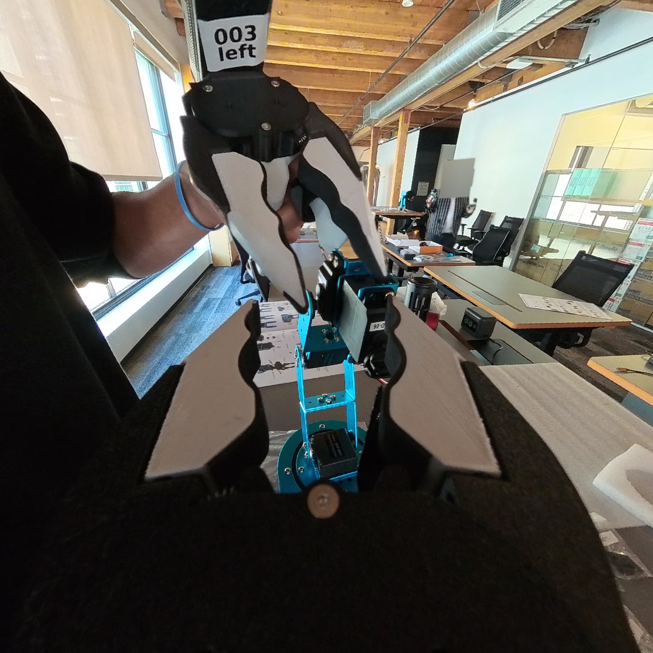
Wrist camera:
depth of the point at <340, 325> (m): 0.187
sensor-to-point at <139, 586> distance (m): 0.042
the point at <69, 433> depth from viewpoint (m): 0.220
